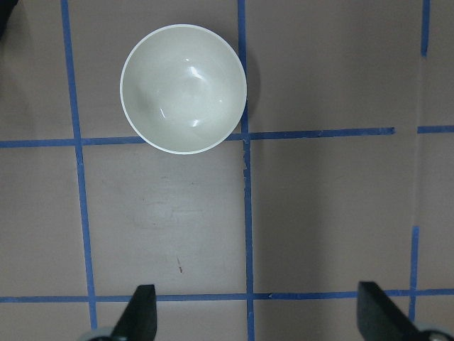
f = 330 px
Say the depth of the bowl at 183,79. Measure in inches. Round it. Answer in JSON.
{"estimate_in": 18}
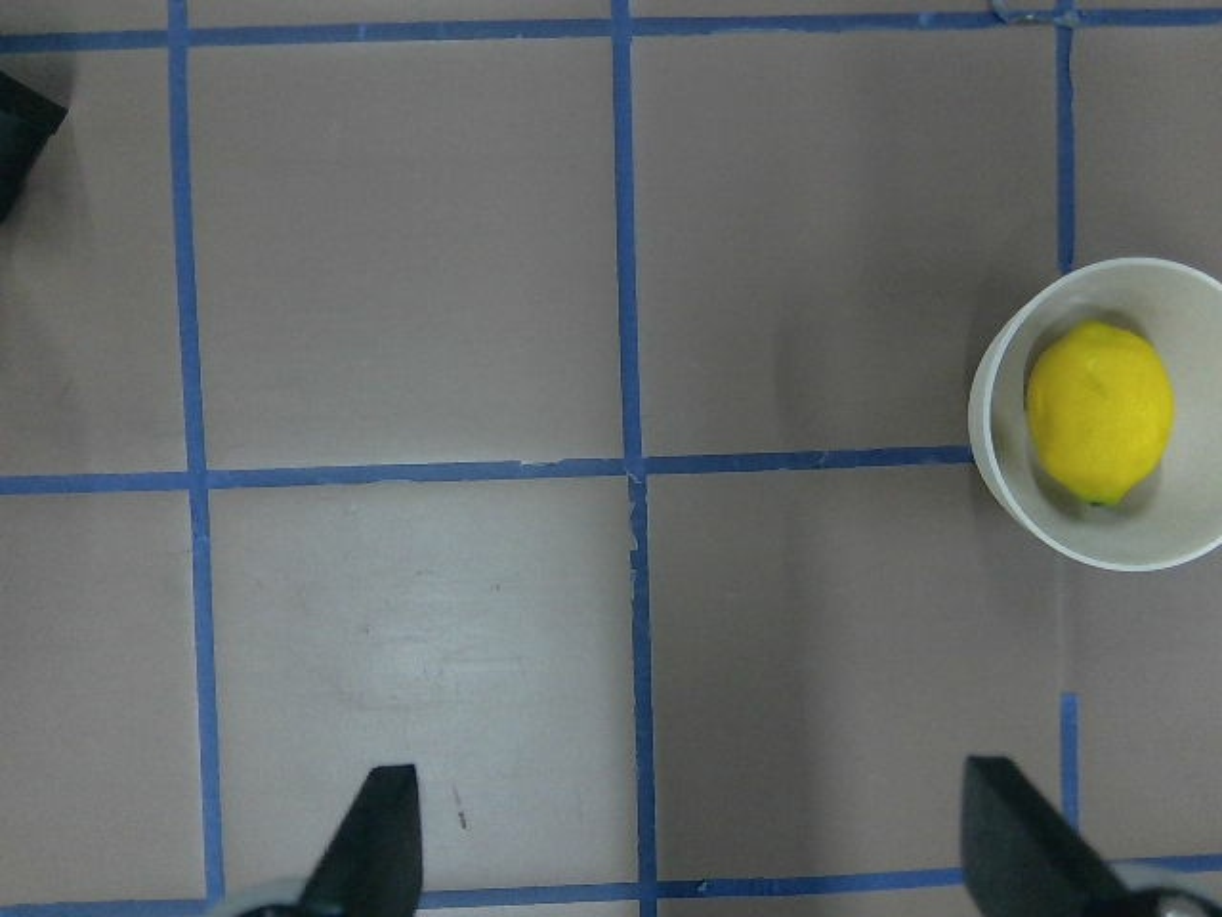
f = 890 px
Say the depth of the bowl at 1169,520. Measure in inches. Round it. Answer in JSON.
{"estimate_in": 19}
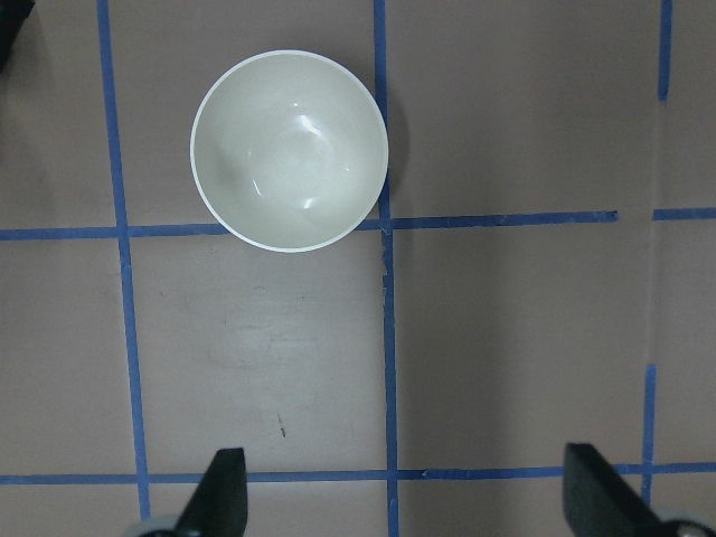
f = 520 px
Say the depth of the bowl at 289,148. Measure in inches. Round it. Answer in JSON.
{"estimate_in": 18}
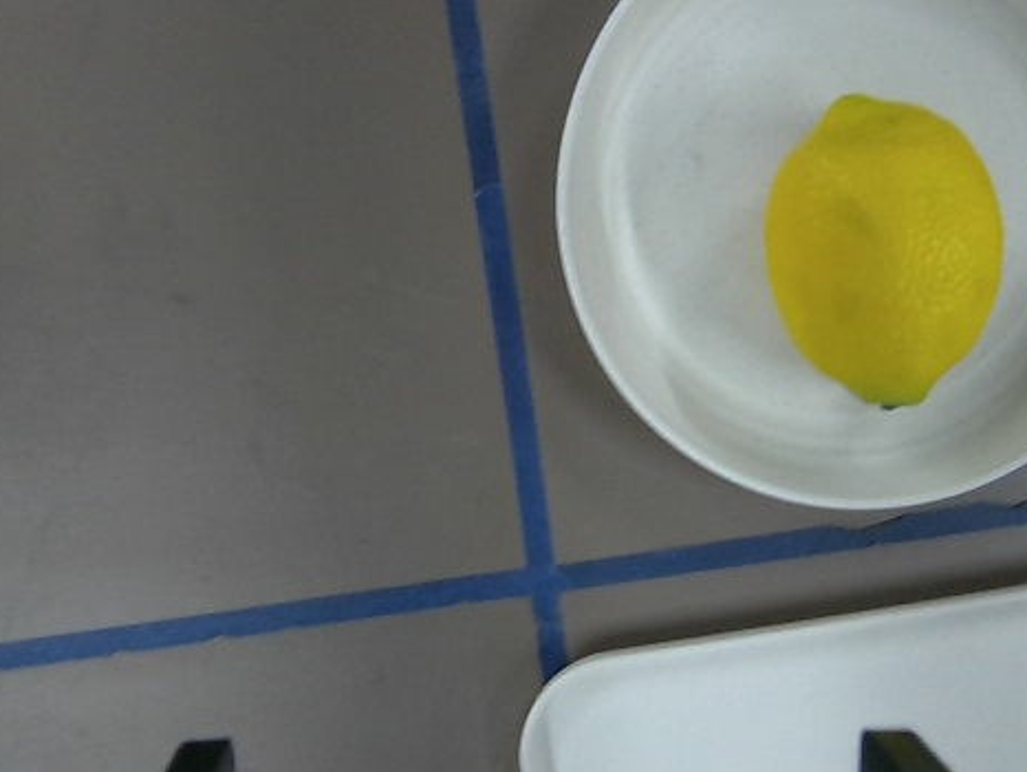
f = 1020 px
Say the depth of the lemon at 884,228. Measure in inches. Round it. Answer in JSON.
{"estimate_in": 11}
